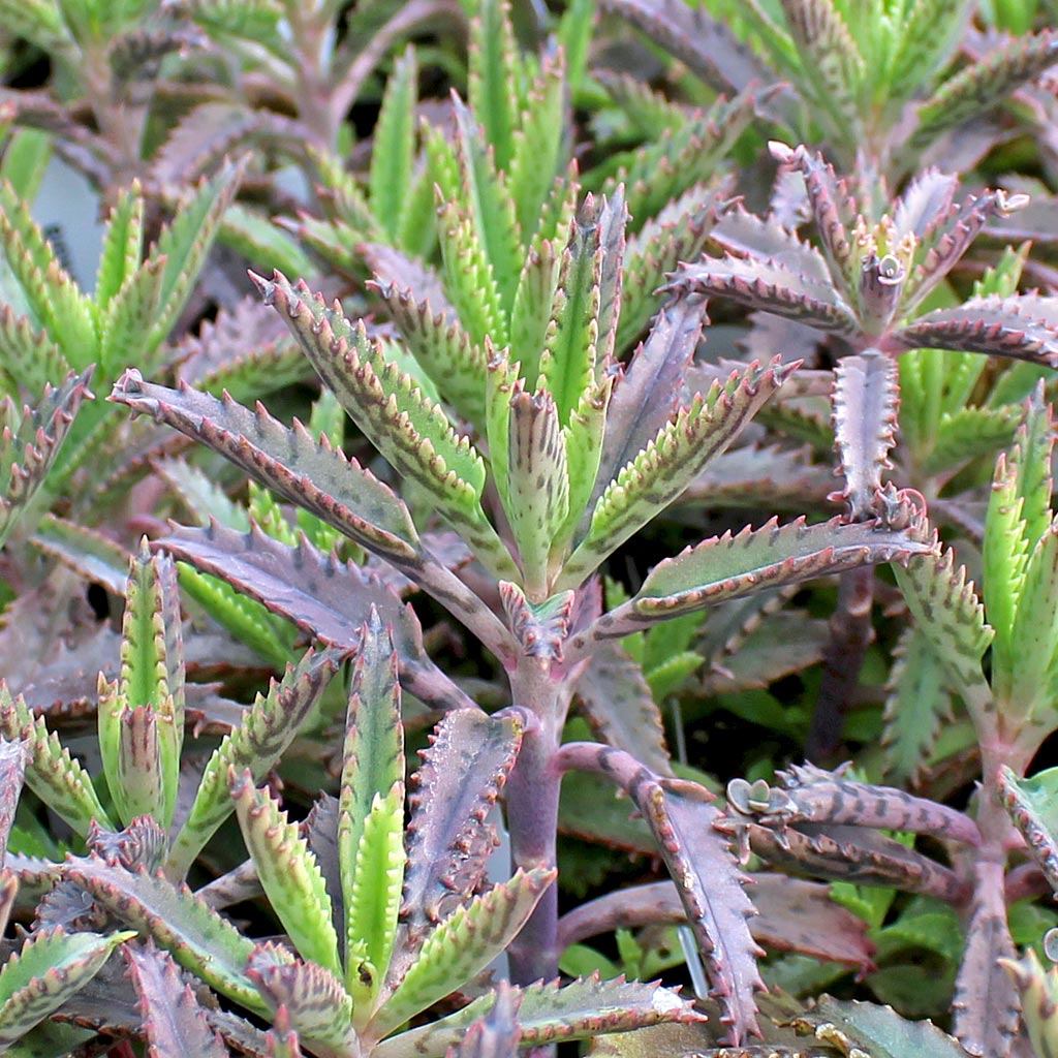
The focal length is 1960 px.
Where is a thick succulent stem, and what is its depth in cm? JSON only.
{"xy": [537, 814], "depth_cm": 45.2}
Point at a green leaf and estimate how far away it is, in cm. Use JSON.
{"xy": [372, 811], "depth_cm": 39.7}
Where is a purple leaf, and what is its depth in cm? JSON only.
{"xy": [757, 566], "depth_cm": 42.7}
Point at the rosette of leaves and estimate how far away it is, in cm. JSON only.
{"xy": [526, 536], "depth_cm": 43.2}
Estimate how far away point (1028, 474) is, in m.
0.470
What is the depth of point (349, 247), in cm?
60.1
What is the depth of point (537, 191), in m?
0.595
